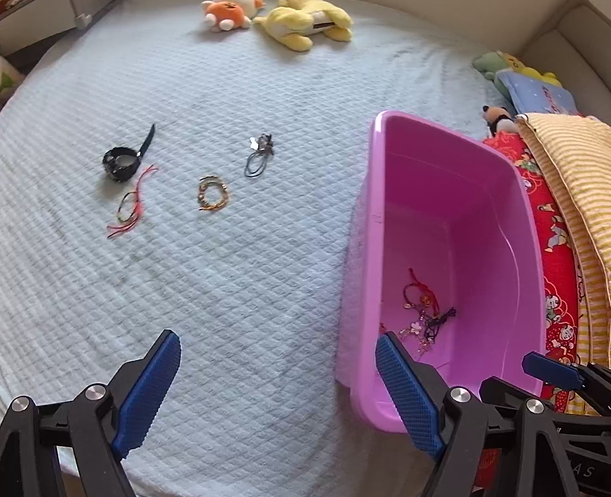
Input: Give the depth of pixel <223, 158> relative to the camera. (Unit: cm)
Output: 47.2 centimeters
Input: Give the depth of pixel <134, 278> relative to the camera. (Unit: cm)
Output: 37.7 centimeters
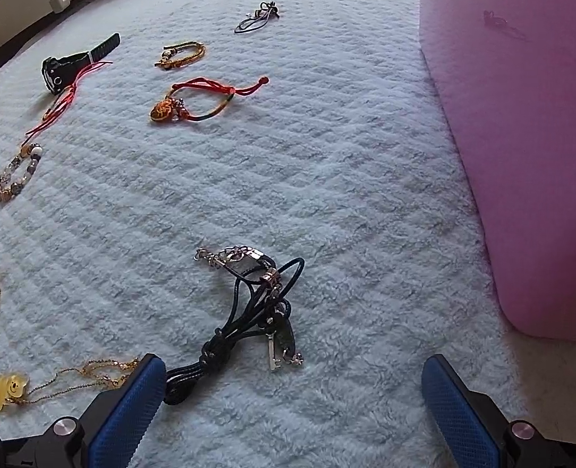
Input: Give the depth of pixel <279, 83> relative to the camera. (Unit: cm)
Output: 22.4 centimeters
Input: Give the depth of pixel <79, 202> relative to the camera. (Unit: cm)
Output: 17.5 centimeters
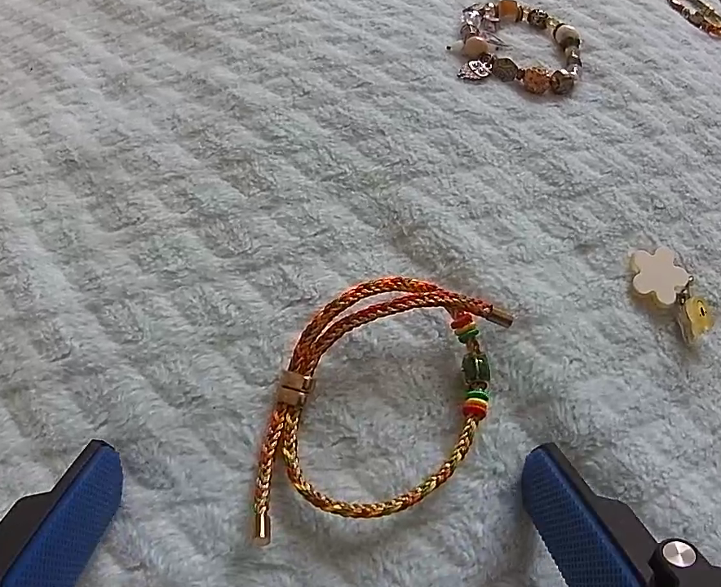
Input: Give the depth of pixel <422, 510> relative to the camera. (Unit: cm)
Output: 10.5 centimeters
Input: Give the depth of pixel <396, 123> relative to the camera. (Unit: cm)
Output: 16.2 centimeters
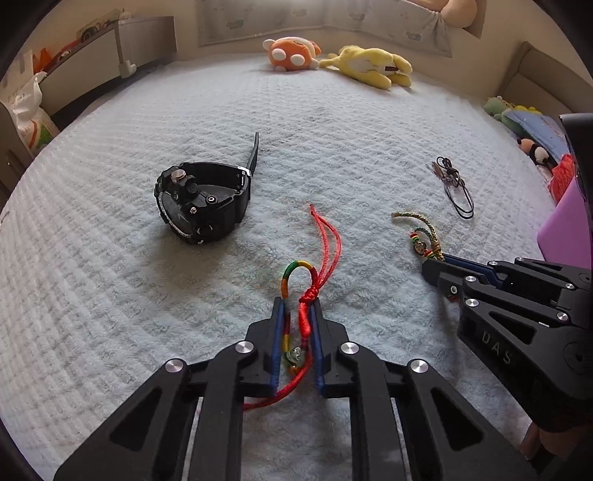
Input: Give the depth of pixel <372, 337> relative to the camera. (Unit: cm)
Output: 11.4 centimeters
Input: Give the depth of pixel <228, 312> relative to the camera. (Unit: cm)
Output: 12.0 centimeters
